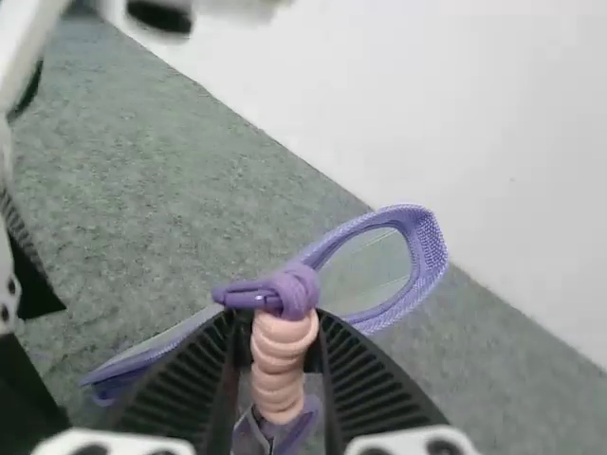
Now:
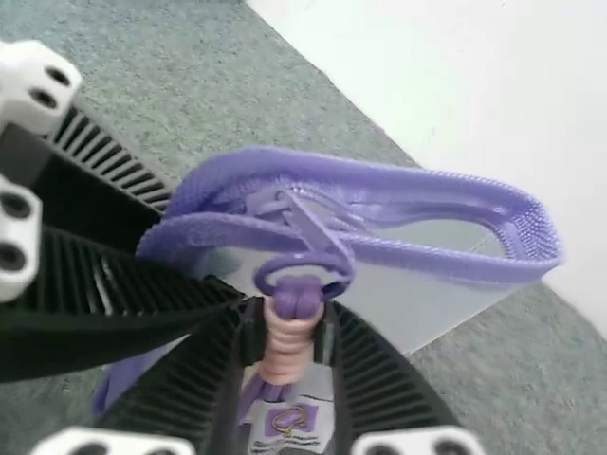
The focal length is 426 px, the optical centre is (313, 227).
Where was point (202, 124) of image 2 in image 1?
[79, 143]
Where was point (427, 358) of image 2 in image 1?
hidden
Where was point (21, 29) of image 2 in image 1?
out of view
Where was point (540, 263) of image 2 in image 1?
moved
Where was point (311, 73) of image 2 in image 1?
[186, 84]
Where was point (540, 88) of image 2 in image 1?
[385, 78]
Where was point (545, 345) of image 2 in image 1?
[426, 293]
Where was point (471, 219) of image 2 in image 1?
moved
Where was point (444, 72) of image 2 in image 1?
[305, 72]
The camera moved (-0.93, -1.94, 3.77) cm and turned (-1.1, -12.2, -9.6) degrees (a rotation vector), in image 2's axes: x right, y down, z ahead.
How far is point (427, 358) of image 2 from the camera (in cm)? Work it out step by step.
In image 1: hidden, so can't triangulate
Depth by eye: about 36.0 cm
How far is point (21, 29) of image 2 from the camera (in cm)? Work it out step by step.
In image 1: out of view, so can't triangulate
Depth by eye: about 39.2 cm
